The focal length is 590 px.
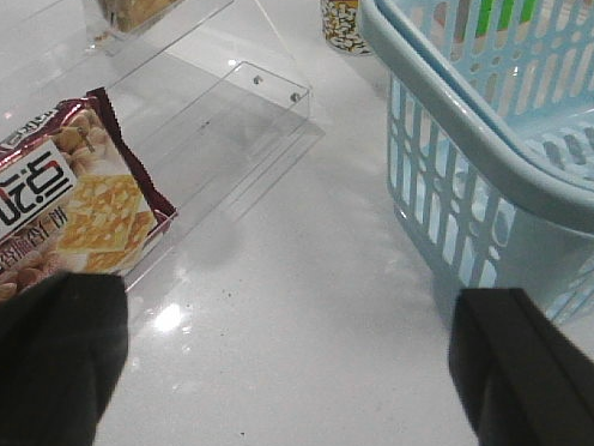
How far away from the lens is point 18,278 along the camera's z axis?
1.202ft

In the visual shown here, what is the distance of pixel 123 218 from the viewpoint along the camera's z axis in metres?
0.417

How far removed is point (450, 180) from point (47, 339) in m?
0.294

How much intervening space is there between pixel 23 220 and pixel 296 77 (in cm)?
31.8

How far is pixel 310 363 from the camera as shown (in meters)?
0.400

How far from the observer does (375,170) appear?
50.4 cm

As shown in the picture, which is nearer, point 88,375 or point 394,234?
point 88,375

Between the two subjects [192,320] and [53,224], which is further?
[192,320]

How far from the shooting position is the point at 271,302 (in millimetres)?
428

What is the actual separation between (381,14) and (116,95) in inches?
13.31

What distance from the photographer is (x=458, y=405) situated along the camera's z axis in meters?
0.380

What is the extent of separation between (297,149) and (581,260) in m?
0.277

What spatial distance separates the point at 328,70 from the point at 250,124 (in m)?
0.109

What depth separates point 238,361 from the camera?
0.401 m

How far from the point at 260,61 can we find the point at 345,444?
390 millimetres

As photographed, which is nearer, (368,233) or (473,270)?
(473,270)

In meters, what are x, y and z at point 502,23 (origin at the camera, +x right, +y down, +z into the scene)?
(0.150, -0.145, 0.422)

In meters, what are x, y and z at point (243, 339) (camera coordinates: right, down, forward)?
(-0.037, 0.080, 0.411)

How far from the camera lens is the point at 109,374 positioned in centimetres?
10.0

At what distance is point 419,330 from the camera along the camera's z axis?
41.2 centimetres

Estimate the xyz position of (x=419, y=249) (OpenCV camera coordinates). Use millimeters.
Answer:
(93, 20, 449)

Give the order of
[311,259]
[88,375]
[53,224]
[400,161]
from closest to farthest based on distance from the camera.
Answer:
[88,375] < [53,224] < [400,161] < [311,259]

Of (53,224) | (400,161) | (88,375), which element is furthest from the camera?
(400,161)
